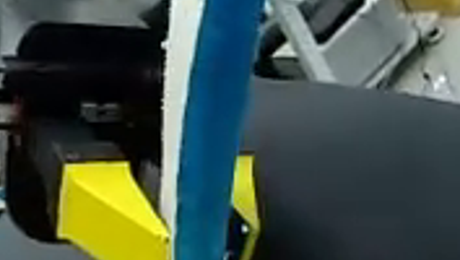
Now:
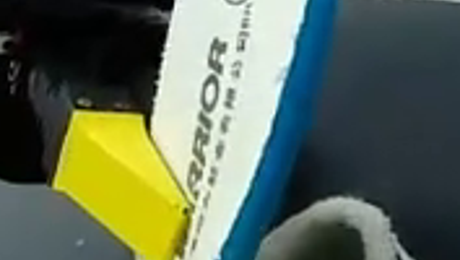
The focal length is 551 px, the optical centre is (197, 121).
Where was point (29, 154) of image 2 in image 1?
moved
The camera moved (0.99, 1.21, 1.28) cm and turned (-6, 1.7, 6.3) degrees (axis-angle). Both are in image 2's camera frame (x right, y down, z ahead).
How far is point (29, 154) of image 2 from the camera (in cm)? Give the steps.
Same point in image 1: it moved, so can't triangulate
Estimated depth ~ 23.0 cm
